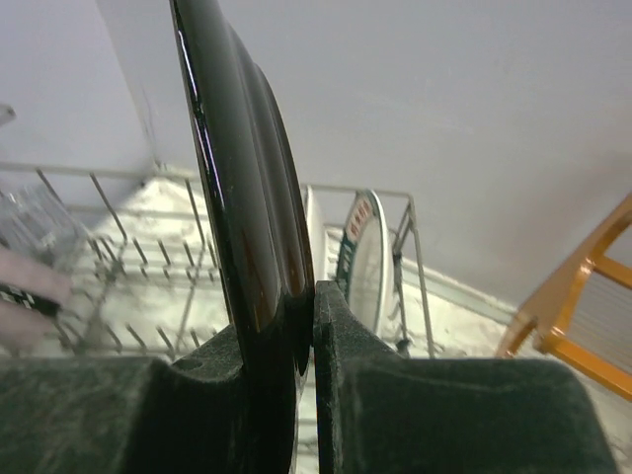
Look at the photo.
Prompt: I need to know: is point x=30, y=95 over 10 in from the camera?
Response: yes

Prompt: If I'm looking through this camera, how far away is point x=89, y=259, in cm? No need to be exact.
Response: approx. 52 cm

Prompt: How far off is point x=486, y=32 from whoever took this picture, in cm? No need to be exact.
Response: approx. 34 cm

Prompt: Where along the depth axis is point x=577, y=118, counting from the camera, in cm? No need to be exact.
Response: approx. 36 cm

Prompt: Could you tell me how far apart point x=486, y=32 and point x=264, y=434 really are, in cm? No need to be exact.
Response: approx. 38 cm

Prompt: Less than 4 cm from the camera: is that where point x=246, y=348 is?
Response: no

